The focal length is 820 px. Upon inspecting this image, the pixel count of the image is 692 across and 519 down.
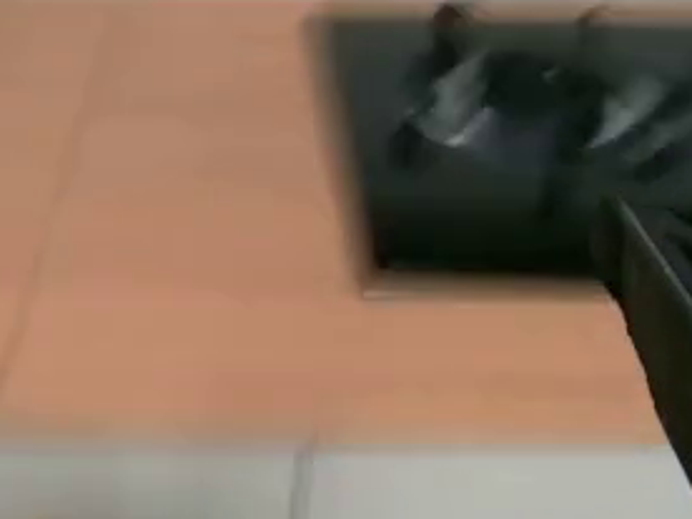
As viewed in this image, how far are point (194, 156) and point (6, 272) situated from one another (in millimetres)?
157

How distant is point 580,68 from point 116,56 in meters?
0.37

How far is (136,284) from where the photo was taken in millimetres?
440

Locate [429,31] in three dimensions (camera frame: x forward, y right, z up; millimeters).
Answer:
(713, 69, 197)

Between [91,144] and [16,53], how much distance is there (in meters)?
0.15

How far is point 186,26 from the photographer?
0.69m

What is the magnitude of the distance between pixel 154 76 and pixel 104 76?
0.04 m

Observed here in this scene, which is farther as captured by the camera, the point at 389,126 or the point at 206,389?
the point at 389,126

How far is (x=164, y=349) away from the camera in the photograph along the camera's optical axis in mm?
410

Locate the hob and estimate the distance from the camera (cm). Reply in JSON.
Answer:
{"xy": [635, 139], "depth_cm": 61.3}

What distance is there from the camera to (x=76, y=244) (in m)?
0.46

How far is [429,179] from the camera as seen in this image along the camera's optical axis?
548 millimetres

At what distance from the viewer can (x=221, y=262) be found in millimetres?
463

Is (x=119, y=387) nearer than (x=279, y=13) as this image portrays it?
Yes

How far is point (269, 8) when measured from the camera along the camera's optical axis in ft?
2.39

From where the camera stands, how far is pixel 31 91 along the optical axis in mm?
579

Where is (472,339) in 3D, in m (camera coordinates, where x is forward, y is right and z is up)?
(0.447, 0.065, -0.042)
